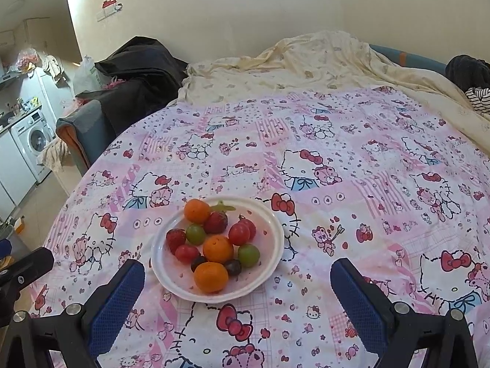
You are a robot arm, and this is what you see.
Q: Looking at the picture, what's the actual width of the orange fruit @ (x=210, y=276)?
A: about 44 mm
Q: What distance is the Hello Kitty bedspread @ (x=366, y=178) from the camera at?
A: about 367 mm
